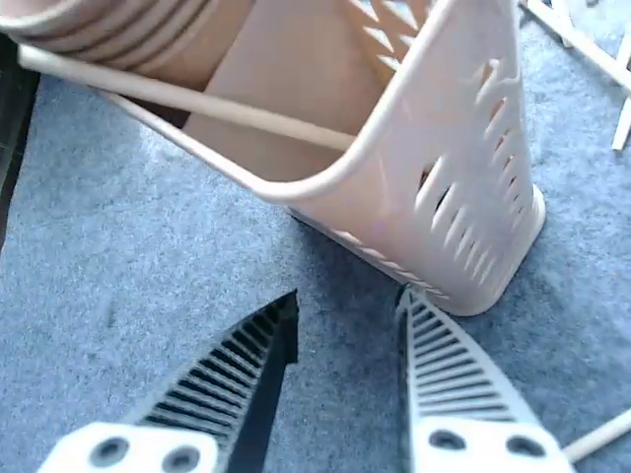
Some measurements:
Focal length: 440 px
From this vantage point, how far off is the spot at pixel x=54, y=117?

17.6 inches

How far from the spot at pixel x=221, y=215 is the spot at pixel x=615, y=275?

9.4 inches

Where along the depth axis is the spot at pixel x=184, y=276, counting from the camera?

12.6 inches

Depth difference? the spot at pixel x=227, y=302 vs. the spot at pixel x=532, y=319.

3.2 inches

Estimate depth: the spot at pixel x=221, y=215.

12.6 inches

